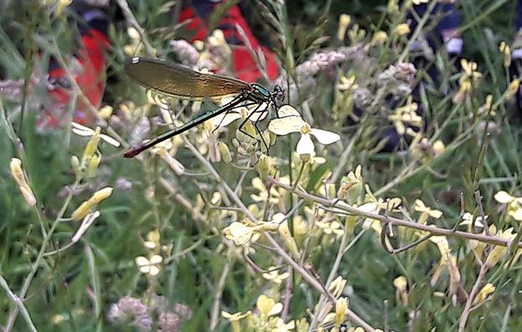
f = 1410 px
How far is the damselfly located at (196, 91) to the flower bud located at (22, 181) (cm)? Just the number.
6.8
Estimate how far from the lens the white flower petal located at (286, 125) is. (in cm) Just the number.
36.5
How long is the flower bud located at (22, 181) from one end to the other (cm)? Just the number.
1.4
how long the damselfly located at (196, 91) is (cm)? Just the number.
4.6
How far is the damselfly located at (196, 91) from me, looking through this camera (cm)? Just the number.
41.7
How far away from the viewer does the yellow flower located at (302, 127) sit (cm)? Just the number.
36.7
